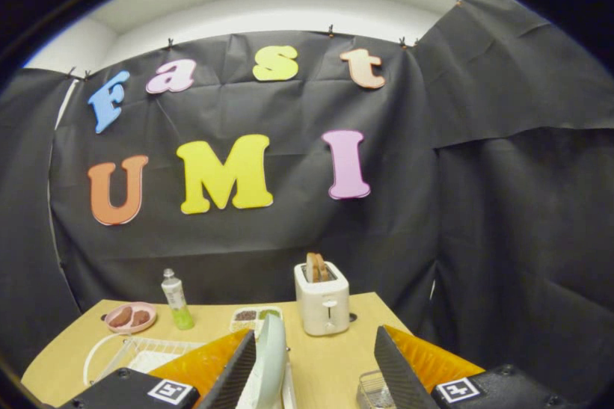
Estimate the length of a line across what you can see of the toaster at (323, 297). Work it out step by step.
True span ≈ 13.0 cm
Opposite edges: (297, 301), (348, 295)
Span in pixels = √((348 - 297)² + (301 - 295)²) = 51 px
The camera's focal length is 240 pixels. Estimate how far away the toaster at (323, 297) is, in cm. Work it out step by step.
Depth = focal length · true span / span in pixels = 240 · 13.0 / 51 = 61.2 cm
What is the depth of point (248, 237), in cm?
85.2
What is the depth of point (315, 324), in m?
0.586
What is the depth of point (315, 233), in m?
0.897
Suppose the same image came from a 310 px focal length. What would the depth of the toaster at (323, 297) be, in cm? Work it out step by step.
Depth = focal length · true span / span in pixels = 310 · 13.0 / 51 = 79.0 cm
